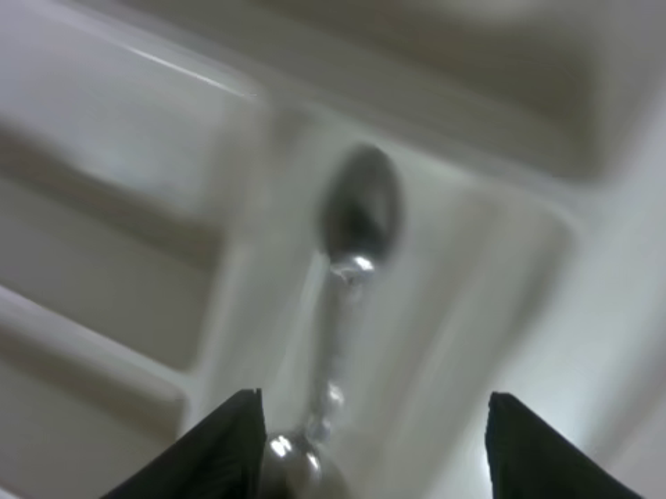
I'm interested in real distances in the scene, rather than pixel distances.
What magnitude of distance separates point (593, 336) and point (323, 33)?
140 millimetres

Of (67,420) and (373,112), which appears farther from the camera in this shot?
(67,420)

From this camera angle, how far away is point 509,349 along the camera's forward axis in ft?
0.537

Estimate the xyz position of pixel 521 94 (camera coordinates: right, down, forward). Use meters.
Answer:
(0.059, -0.049, 0.136)

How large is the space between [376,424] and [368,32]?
0.504 ft

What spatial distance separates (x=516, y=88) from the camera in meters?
0.136

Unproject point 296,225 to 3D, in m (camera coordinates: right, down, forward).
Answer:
(-0.014, -0.009, 0.174)

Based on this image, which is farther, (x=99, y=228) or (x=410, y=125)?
(x=99, y=228)

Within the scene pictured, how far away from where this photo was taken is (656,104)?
0.126 metres

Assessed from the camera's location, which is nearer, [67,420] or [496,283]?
[496,283]

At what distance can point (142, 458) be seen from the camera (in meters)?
0.231

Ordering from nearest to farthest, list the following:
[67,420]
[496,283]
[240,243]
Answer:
[496,283], [240,243], [67,420]

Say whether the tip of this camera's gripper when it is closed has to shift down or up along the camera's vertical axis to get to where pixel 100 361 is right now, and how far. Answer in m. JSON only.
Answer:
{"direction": "down", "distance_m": 0.021}

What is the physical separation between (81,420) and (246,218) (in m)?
0.148

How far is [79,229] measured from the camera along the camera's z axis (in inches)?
7.88

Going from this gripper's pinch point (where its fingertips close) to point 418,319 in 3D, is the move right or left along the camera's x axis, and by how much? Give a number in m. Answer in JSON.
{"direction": "right", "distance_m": 0.025}

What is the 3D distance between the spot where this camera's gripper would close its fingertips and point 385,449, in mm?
115

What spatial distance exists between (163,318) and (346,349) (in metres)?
0.071

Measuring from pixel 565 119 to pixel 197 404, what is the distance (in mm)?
153

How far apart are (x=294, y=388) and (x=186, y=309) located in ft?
0.193

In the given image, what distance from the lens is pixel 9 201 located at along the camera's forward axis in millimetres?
205

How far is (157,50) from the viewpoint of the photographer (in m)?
0.174

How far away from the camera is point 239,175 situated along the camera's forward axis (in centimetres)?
17.9

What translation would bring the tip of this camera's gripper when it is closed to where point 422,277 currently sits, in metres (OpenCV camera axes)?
(0.026, -0.024, 0.071)

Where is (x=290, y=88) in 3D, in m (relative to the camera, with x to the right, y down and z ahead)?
(-0.015, -0.057, 0.160)

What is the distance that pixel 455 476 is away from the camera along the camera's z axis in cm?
18.8

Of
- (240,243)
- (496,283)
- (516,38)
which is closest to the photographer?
(516,38)
